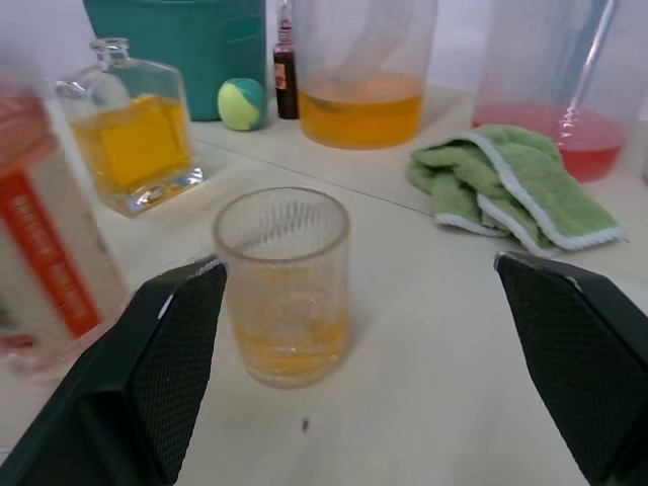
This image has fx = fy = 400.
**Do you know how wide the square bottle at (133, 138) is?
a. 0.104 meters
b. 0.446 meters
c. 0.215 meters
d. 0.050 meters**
a

